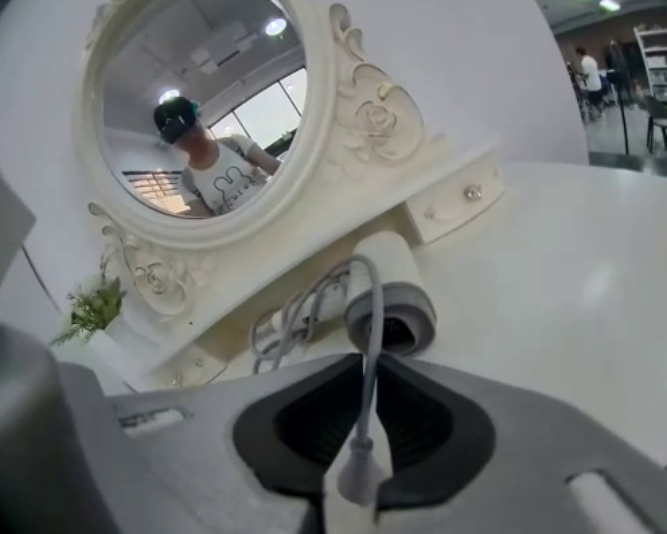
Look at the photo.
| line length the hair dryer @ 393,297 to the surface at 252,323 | 335 mm |
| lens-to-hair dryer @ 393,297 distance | 130 mm |
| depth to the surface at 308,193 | 332 mm |
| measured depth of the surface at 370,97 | 268 mm |
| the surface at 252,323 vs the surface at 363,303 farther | the surface at 252,323 |
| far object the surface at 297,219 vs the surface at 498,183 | the surface at 297,219 |
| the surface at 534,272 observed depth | 129 mm |
